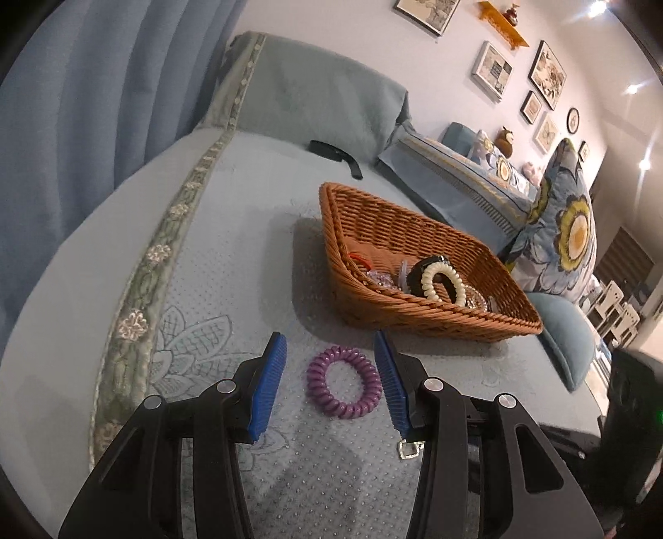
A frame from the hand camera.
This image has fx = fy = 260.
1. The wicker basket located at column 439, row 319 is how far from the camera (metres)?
0.169 m
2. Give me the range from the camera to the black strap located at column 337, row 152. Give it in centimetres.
86.8 cm
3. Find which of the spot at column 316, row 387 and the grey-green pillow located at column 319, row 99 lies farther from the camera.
the grey-green pillow located at column 319, row 99
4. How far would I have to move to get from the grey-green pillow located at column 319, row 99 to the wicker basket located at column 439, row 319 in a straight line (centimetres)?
99.2 cm
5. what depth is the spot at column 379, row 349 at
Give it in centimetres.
10.9 cm
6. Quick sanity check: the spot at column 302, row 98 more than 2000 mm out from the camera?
nope
